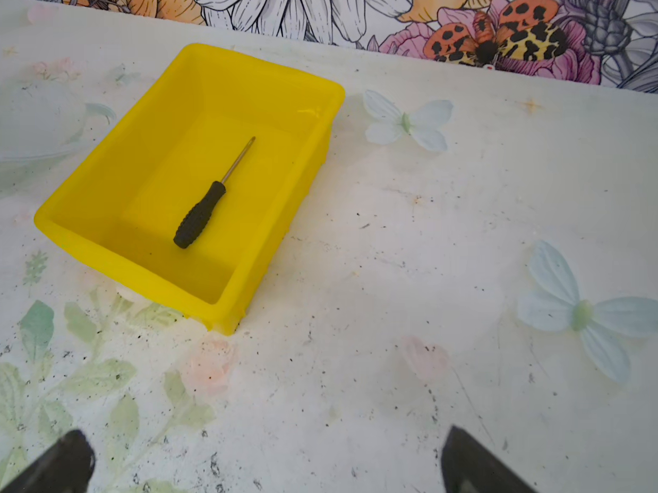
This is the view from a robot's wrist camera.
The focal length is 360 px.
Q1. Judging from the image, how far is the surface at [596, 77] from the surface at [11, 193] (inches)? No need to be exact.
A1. ~27 in.

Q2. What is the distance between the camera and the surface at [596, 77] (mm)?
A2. ~490 mm.

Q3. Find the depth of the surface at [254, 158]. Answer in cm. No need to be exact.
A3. ~37 cm.

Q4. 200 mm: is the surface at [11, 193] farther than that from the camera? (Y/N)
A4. Y.

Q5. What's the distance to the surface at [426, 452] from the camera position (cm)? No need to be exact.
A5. ~27 cm.

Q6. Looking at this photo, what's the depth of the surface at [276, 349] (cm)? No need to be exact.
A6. ~29 cm.

